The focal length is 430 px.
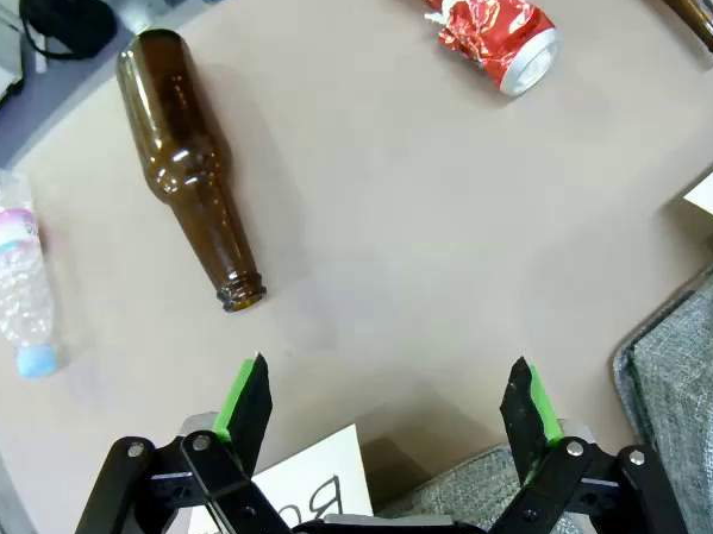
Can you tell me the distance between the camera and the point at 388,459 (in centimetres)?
23.5

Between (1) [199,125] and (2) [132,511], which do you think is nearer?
(2) [132,511]

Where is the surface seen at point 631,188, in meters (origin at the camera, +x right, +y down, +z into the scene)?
(0.169, -0.048, 0.225)

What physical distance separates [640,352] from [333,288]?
178mm

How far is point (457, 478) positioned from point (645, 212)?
192 millimetres

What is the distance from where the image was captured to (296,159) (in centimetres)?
26.0

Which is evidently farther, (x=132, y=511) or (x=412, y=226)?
(x=412, y=226)

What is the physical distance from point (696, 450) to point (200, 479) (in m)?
0.179

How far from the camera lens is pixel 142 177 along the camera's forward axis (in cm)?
27.7

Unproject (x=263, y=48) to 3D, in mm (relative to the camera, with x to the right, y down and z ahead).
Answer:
(-65, -154, 273)

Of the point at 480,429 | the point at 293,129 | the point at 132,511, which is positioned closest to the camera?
the point at 132,511

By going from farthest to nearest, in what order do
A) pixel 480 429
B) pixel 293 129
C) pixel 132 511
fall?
1. pixel 293 129
2. pixel 480 429
3. pixel 132 511

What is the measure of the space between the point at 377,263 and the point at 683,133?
22.6cm

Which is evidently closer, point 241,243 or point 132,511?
point 132,511

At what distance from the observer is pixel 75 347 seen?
0.276 m

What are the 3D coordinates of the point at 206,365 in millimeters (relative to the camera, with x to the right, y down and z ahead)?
(-95, 62, 257)

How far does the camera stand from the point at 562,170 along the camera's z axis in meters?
0.233

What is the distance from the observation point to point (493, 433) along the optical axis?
227 millimetres

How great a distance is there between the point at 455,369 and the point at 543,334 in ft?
0.178

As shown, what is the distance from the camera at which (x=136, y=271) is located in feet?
0.890

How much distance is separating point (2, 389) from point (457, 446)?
0.388 meters

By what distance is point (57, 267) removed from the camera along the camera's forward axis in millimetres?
285

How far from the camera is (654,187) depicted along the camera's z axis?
0.729ft
